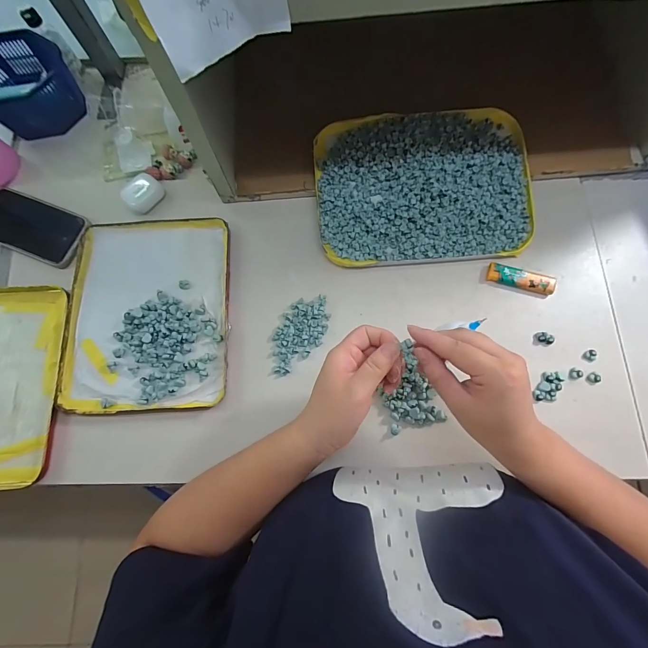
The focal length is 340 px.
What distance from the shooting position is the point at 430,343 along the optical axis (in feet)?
0.901

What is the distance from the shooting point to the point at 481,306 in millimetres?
425

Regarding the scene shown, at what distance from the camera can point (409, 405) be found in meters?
0.388

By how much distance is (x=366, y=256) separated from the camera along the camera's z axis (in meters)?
0.431

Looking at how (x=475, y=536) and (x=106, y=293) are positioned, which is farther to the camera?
(x=106, y=293)

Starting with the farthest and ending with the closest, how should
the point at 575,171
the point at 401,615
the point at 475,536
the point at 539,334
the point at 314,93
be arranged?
the point at 314,93 > the point at 575,171 > the point at 539,334 > the point at 475,536 > the point at 401,615

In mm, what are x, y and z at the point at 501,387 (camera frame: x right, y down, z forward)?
(130, 47, 247)

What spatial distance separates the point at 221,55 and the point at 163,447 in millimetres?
398

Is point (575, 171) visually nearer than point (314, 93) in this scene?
Yes

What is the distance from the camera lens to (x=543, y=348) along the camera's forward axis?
1.336ft

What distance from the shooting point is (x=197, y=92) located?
0.337 m

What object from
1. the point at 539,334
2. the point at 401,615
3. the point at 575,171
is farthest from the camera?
the point at 575,171

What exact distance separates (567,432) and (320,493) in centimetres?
29.3

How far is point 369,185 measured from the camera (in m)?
0.453

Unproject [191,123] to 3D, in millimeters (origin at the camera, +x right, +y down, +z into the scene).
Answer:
(-134, -203, 341)

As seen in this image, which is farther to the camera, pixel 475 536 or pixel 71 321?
pixel 71 321

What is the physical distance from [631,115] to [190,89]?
572 mm

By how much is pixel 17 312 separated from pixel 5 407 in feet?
0.400

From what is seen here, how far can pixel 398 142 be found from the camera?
0.443m

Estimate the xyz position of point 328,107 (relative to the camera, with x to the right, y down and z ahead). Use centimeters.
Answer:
(0.8, -33.8, 52.8)

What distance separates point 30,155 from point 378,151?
0.551 m

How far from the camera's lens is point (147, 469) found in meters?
0.394

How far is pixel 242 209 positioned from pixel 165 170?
13.6cm
